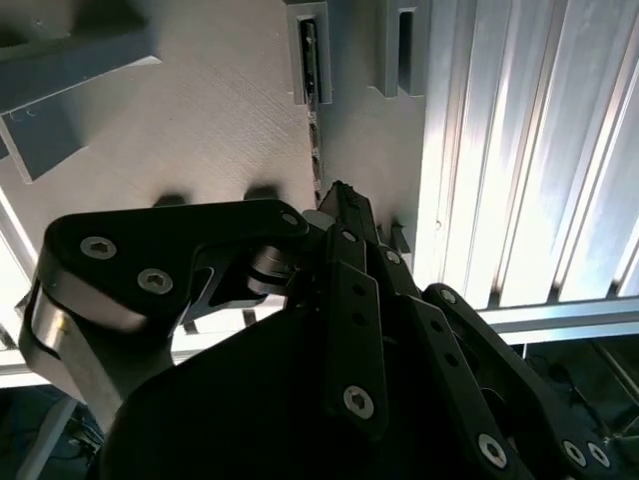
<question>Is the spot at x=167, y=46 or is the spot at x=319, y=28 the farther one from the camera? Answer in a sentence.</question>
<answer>I think the spot at x=167, y=46.</answer>
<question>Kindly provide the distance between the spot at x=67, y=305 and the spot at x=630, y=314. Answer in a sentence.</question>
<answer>It's about 329 mm.</answer>
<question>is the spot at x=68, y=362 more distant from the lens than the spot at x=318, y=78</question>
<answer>Nope.</answer>
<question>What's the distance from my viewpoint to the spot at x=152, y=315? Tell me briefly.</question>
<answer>Maybe 71 mm.</answer>
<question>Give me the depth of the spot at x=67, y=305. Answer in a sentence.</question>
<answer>The spot at x=67, y=305 sits about 75 mm away.</answer>
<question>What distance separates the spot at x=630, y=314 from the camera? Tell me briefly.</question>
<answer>Estimated at 269 mm.</answer>
